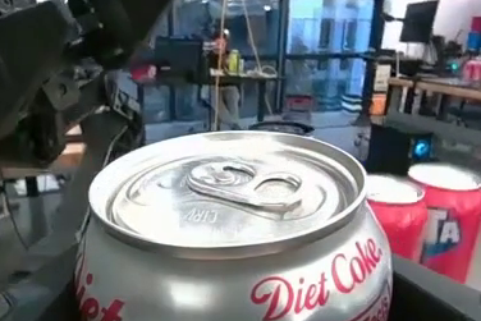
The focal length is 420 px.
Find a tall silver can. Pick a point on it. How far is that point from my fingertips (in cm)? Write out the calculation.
Where the fingertips would meet: pixel (239, 263), depth ~ 10.9 cm
Tall silver can: pixel (234, 266), depth ~ 6.4 cm
Forward = object depth - fingertip depth = 6.4 - 10.9 = -4.5 cm
Right of the fingertips ~ -0.5 cm
Down from the fingertips ~ -0.7 cm
Straight-line distance = sqrt(forward**2 + right**2 + down**2) = sqrt((-4.5)**2 + (-0.5)**2 + (-0.7)**2) = 4.6 cm
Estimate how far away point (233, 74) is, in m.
3.857
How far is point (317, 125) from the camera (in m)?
4.777
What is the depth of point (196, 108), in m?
4.551
